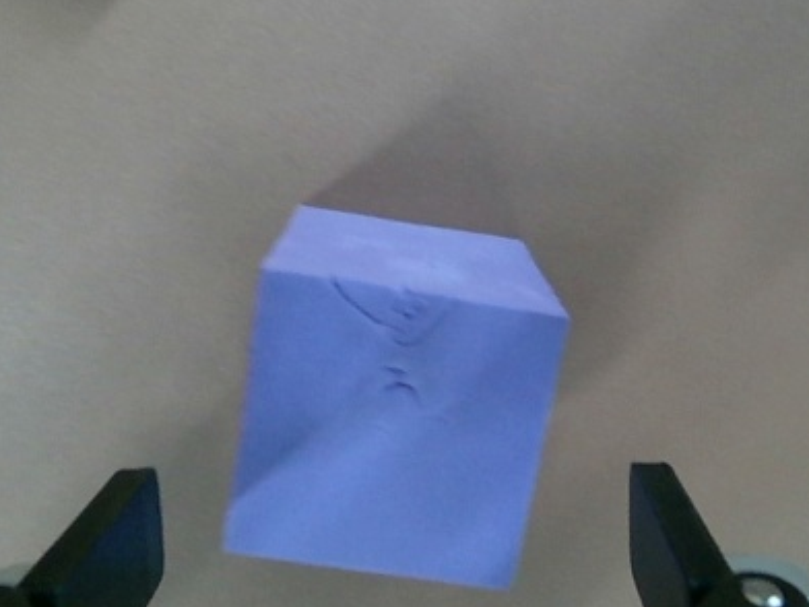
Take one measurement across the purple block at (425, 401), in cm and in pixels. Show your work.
Real span: about 5.9 cm
Edges: (250, 377), (548, 419)
Span in the image = sqrt((548 - 250)^2 + (419 - 377)^2) = 301 px
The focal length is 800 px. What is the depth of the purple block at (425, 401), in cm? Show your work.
Distance from the camera = focal length * real span / span in the image = 800 * 5.9 / 301 = 15.7 cm
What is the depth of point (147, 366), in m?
0.210
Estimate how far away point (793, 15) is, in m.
0.205
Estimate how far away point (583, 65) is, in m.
0.204
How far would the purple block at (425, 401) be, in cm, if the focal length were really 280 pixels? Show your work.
Distance from the camera = focal length * real span / span in the image = 280 * 5.9 / 301 = 5.5 cm
